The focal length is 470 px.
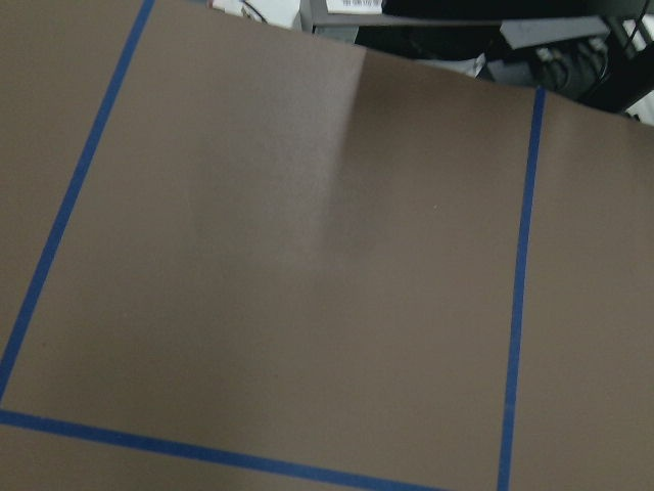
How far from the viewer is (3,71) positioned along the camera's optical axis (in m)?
0.42

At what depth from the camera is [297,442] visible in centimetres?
37.7

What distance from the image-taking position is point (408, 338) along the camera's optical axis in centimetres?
41.5

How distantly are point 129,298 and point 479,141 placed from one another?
364 mm

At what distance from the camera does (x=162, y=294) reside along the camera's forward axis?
0.39m

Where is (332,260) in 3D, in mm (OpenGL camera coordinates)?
(5, -15, -422)

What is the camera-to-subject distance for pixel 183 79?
446 mm

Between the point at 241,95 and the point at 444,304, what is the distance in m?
0.27

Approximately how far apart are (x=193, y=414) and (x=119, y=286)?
120 millimetres

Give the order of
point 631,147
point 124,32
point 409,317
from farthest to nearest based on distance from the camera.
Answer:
1. point 631,147
2. point 124,32
3. point 409,317

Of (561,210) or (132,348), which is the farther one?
(561,210)

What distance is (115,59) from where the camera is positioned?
0.44m

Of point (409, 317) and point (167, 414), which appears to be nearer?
point (167, 414)

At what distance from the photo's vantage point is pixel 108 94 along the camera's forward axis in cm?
42.9

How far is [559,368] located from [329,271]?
0.747 feet

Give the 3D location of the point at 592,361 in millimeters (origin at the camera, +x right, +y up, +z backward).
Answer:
(245, -109, -435)

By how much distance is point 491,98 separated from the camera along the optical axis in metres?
0.50

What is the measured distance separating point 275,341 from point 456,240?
19.3 cm

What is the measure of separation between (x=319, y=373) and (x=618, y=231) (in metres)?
0.34

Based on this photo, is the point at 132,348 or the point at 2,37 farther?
the point at 2,37

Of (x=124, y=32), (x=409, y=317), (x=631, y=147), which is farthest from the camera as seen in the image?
(x=631, y=147)

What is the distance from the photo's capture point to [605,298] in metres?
0.46

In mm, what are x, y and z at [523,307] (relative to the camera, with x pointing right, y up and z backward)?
(183, -59, -439)
